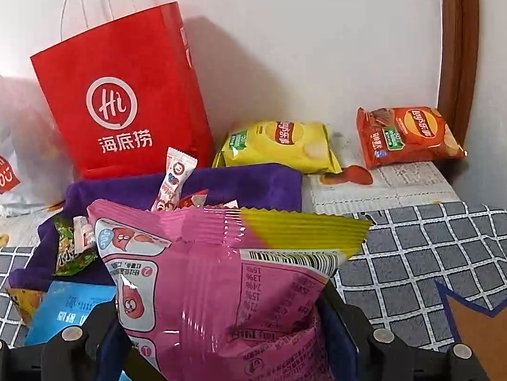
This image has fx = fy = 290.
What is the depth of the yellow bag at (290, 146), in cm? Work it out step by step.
True size ≈ 16.4 cm
Endpoints: (223, 145), (330, 148)
Size in pixels = √((330 − 223)² + (148 − 145)²) = 107 px
Depth = focal length × true size ÷ size in pixels = 290 × 16.4 ÷ 107 = 44.4 cm
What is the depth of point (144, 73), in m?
0.35
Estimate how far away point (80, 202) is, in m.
0.43
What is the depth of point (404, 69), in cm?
41.4
